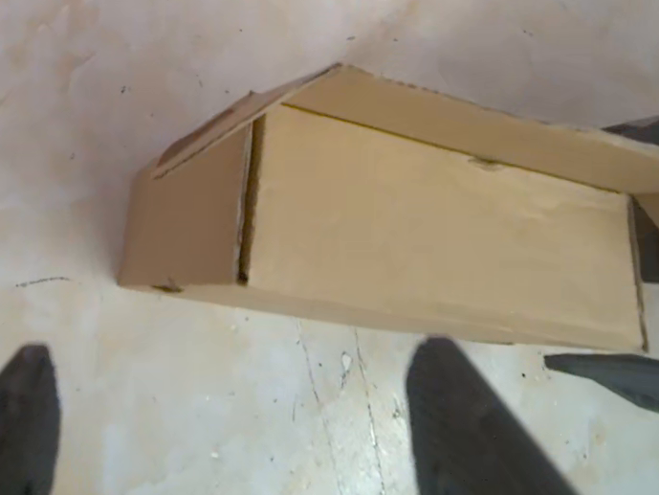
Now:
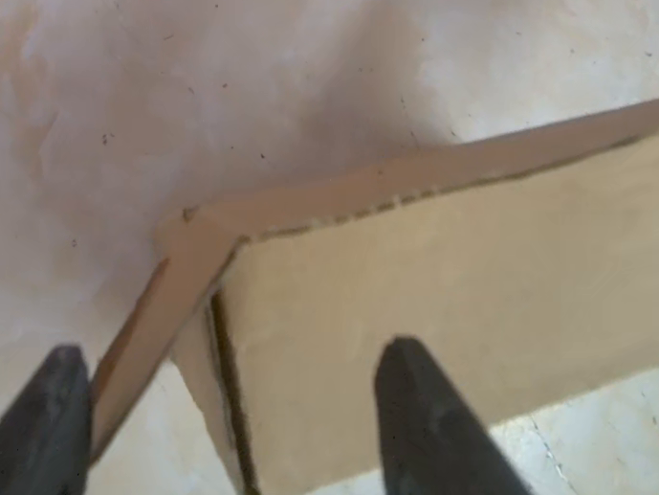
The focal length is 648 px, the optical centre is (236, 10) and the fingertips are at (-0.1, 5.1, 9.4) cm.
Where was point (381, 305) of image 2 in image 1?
[352, 207]
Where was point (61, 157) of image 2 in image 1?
[86, 87]
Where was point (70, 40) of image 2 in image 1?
[122, 4]
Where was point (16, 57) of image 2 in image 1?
out of view
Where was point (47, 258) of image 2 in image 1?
[47, 158]
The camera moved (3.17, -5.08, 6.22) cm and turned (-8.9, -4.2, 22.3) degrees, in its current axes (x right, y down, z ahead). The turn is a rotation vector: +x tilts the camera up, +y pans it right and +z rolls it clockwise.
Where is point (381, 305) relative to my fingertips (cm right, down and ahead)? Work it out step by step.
Same point in image 1: (352, 207)
Lens distortion: small
Corrected for the turn = (352, 207) rotated by (8.9, 4.2, -22.3) degrees = (443, 40)
Shift in y = 40 - 305 = -265 px
Pixels from centre = 40 - 10 = 30 px
Depth = (focal length * move down - pixels from centre * move ahead) / shift = (648 * (-5.08) - 30 * 6.22) / (-265) = (-3291.84 - 186.6) / (-265) = -3478.44 / (-265) = 13.1 cm
Right of the camera ≈ 2.9 cm
Down from the camera ≈ 5.6 cm
Offset = (right, down, depth) - fingertips = (2.9, 5.6, 13.1) - (-0.1, 5.1, 9.4) = (3.0, 0.5, 3.7) cm
If I closed now, would that point be between the fingertips? no
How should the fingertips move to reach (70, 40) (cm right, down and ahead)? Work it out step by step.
Same point in image 1: (122, 4)
Lens distortion: small
Corrected for the turn = (122, 4) rotated by (8.9, 4.2, -22.3) degrees = (155, -60)
Shift in y = -60 - 40 = -100 px
Pixels from centre = -60 - 10 = -70 px
Depth = (focal length * move down - pixels from centre * move ahead) / shift = (648 * (-5.08) - (-70) * 6.22) / (-100) = (-3291.84 - (-435.4)) / (-100) = -2856.44 / (-100) = 28.6 cm
Right of the camera = (x - centre x) * depth / focal length = (70 - 236) * 28.6 / 648 = -7.3 cm
Down from the camera = (y - centre y) * depth / focal length = (40 - 10) * 28.6 / 648 = 1.3 cm
Offset = (right, down, depth) - fingertips = (-7.3, 1.3, 28.6) - (-0.1, 5.1, 9.4) = (-7.2, -3.8, 19.2) cm
If I closed now, would that point be between the fingertips? no
